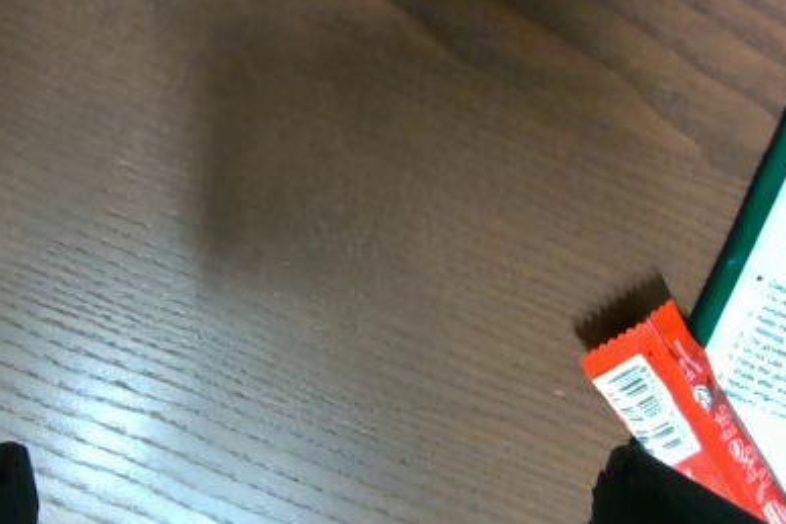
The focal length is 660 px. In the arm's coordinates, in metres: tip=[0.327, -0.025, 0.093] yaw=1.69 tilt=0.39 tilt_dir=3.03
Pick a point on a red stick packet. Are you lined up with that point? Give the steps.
Red stick packet: at (651, 373)
Where the gripper would land: (277, 334)
Error right in the image ≈ 0.107 m
Error up in the image ≈ -0.009 m
Image right, in the arm's axes = (cos(yaw), sin(yaw)) = (cos(1.69), sin(1.69)) = (-0.119, 0.993)
Image up, in the arm's axes = (-sin(yaw), cos(yaw)) = (-0.993, -0.119)
Move = error right × image right + error up × image up = 0.107 × (-0.119, 0.993) + (-0.009) × (-0.993, -0.119) = (-0.004, 0.107) m
Target = tip + move = (0.327, -0.025) + (-0.004, 0.107) = (0.323, 0.082) m
Distance to move = √((-0.004)² + 0.107²) = 0.107 m
Lined up (within 0.02 m)? 0.107 ≥ 0.02, so no
